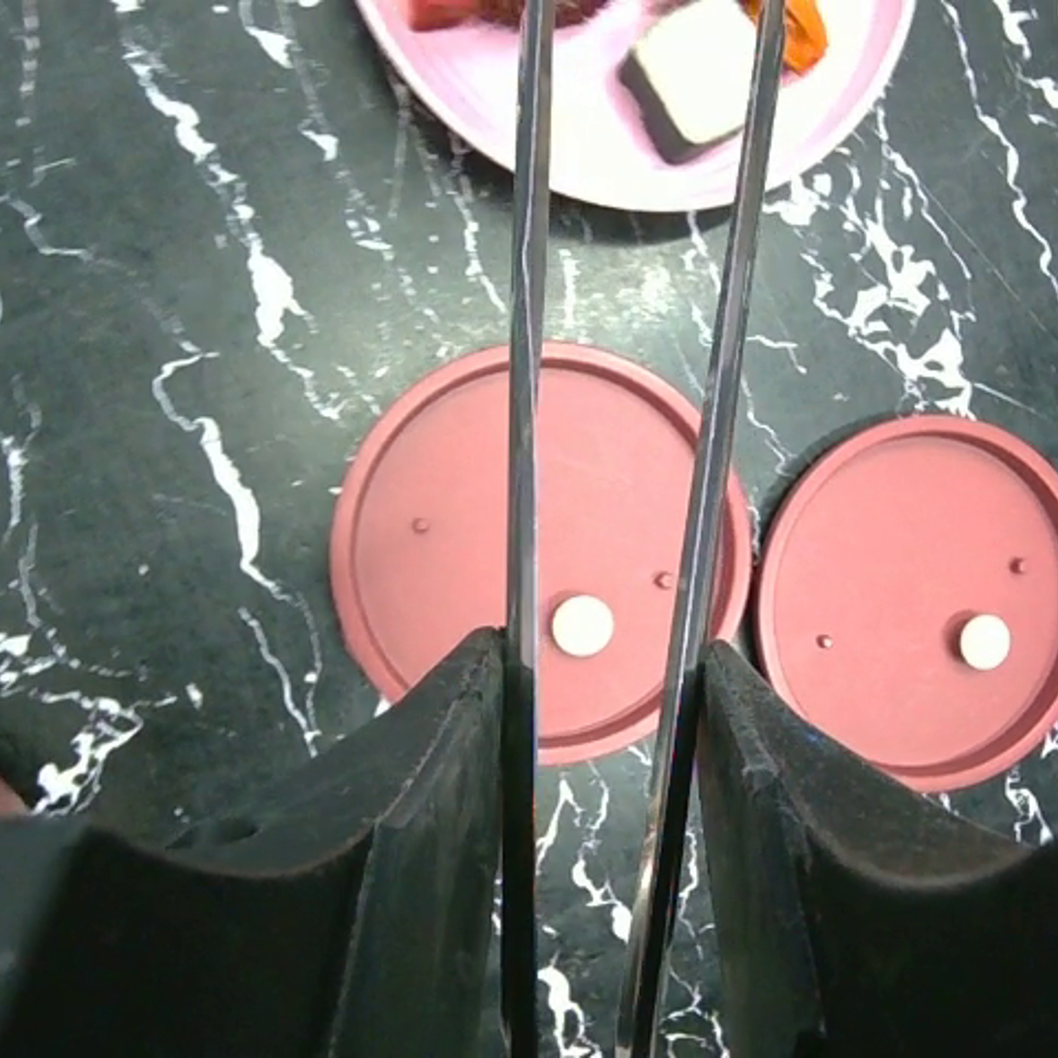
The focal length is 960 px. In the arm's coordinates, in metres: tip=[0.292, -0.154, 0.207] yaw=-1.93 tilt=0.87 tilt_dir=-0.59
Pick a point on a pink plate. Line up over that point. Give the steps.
Pink plate: pixel (580, 155)
Where the gripper would land: (466, 569)
Error right in the picture ≈ 0.036 m
Error up in the picture ≈ 0.140 m
Picture right, in the arm's axes = (cos(yaw), sin(yaw)) = (cos(-1.93), sin(-1.93)) = (-0.352, -0.936)
Picture up, in the arm's axes = (-sin(yaw), cos(yaw)) = (0.936, -0.352)
Move = error right * picture right + error up * picture up = 0.036 * (-0.352, -0.936) + 0.140 * (0.936, -0.352) = (0.118, -0.083) m
Target = tip + move = (0.292, -0.154) + (0.118, -0.083) = (0.410, -0.237) m
Distance to move = sqrt(0.118^2 + (-0.083)^2) = 0.144 m
Lined up before the move (within 0.02 m)? 0.144 >= 0.02, so no
